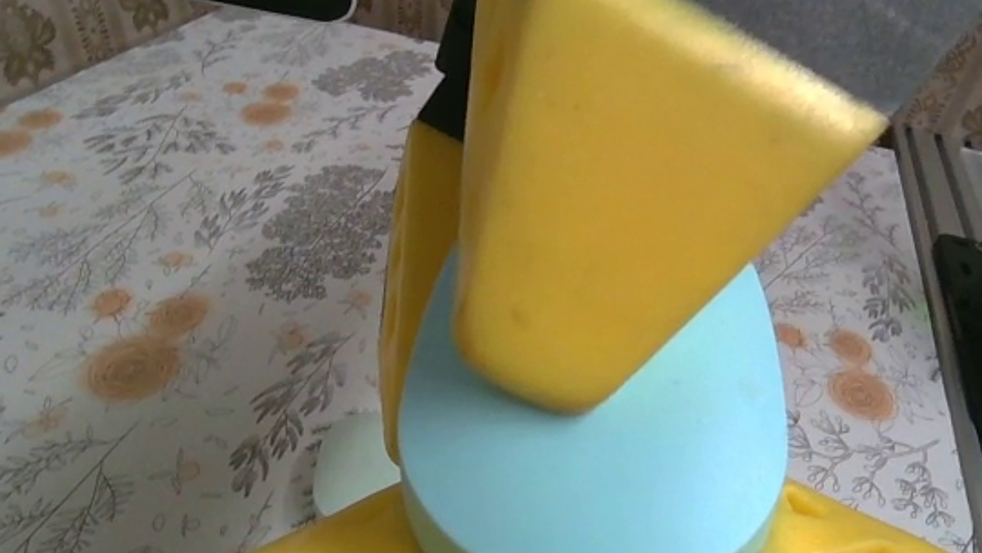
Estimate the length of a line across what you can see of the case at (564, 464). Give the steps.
Physical span ~ 3.8 cm
Endpoints: (401, 452), (782, 480)
Apparent span = sqrt((782 - 401)**2 + (480 - 452)**2) = 382 px
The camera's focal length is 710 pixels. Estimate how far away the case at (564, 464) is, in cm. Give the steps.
Depth = focal length * physical span / apparent span = 710 * 3.8 / 382 = 7.1 cm
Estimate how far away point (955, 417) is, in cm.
41.1
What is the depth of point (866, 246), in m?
0.540
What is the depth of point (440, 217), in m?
0.118
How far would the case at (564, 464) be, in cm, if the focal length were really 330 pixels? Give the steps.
Depth = focal length * physical span / apparent span = 330 * 3.8 / 382 = 3.3 cm
